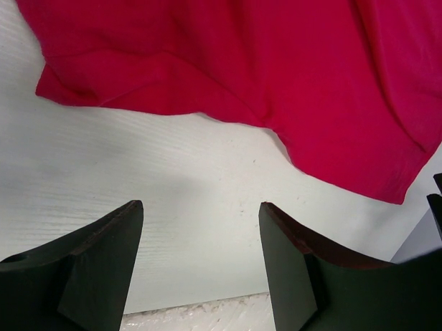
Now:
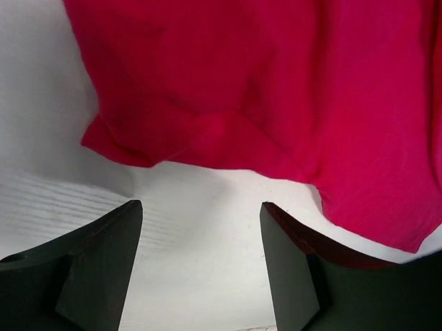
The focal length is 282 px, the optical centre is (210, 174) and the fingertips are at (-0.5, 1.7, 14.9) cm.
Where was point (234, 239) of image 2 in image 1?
[209, 193]
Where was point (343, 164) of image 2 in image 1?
[294, 105]
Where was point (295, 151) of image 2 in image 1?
[240, 92]
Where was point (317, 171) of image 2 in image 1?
[269, 113]
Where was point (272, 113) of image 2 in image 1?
[203, 50]
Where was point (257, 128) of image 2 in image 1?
[194, 68]
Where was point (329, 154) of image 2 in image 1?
[276, 94]
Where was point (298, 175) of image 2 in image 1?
[251, 117]
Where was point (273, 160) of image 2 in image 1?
[221, 102]
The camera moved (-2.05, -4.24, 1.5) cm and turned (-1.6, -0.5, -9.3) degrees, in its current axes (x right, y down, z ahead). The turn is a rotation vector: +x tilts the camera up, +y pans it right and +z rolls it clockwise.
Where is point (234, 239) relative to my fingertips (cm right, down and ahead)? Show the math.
In image 1: (209, 193)
Lens distortion: small
Without the rotation = (209, 193) rotated by (1.6, 0.5, 9.3) degrees = (209, 185)
Disparity in y = 185 - 239 = -54 px
Pixels from centre = 185 - 174 = 11 px
Depth = (focal length * move down - pixels from centre * move ahead) / disparity = (282 * (-4.24) - 11 * 1.5) / (-54) = (-1195.68 - 16.5) / (-54) = -1212.18 / (-54) = 22.4 cm
Right of the camera = (x - centre x) * depth / focal length = (234 - 210) * 22.4 / 282 = 1.9 cm
Down from the camera = (y - centre y) * depth / focal length = (239 - 174) * 22.4 / 282 = 5.2 cm
Offset = (right, down, depth) - fingertips = (1.9, 5.2, 22.4) - (-0.5, 1.7, 14.9) = (2.4, 3.5, 7.5) cm
Between the fingers? no
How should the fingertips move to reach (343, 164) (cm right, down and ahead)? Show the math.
In image 1: (294, 105)
Lens distortion: small
Without the rotation = (294, 105) rotated by (1.6, 0.5, 9.3) degrees = (308, 111)
Disparity in y = 111 - 164 = -53 px
Pixels from centre = 111 - 174 = -63 px
Depth = (focal length * move down - pixels from centre * move ahead) / disparity = (282 * (-4.24) - (-63) * 1.5) / (-53) = (-1195.68 - (-94.5)) / (-53) = -1101.18 / (-53) = 20.8 cm
Right of the camera ~ 10.0 cm
Down from the camera ~ -0.8 cm
Offset = (right, down, depth) - fingertips = (10.0, -0.8, 20.8) - (-0.5, 1.7, 14.9) = (10.5, -2.5, 5.9) cm
Between the fingers? no
